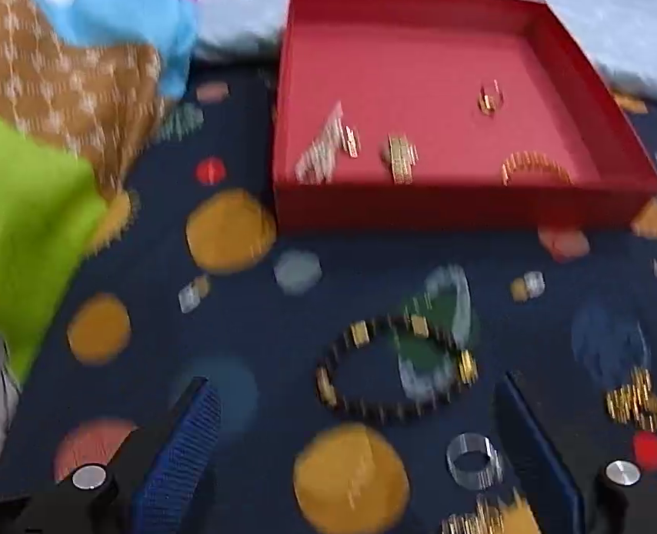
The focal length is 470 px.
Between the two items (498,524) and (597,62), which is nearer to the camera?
(498,524)

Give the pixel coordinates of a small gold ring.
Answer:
[492,100]

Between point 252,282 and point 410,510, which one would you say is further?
point 252,282

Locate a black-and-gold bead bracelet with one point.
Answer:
(392, 365)

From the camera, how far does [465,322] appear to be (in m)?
0.232

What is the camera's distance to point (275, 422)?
197mm

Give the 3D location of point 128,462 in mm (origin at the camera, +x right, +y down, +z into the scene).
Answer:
(-40, 38, 82)

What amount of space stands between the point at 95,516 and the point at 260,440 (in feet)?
0.428

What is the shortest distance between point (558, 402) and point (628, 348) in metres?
0.060

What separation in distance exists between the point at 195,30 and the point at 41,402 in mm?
347

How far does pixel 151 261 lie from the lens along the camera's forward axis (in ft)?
0.847

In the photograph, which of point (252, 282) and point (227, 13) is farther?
point (227, 13)

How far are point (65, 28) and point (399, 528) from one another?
43.3 cm

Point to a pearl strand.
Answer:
(321, 148)

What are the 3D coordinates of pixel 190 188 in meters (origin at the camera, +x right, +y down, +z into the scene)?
(-0.092, -0.051, 0.303)

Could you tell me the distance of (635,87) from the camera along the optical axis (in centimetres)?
40.6

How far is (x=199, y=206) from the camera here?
0.950ft

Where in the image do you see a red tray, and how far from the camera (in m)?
[565,75], 0.346 m

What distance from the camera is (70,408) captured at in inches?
7.71

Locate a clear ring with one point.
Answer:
(475, 458)

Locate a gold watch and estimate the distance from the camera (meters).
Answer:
(401, 156), 0.303 meters

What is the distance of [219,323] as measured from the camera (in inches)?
9.13

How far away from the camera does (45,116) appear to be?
26.6 cm
